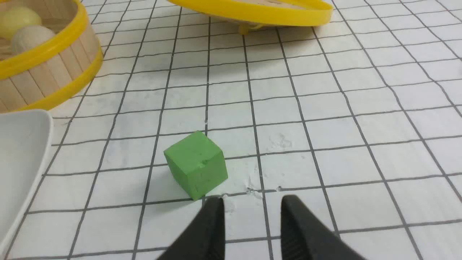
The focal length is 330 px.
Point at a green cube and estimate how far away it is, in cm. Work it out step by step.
Position in the image: (196, 164)
Opposite edges: (180, 140), (215, 187)
Size in pixels = √((215 − 180)² + (187 − 140)²) = 59 px
True size ≈ 4.7 cm
Distance = focal length × true size / size in pixels = 330 × 4.7 / 59 = 26.3 cm
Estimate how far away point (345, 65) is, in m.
0.379
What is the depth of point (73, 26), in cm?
36.8
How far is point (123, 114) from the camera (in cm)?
34.9
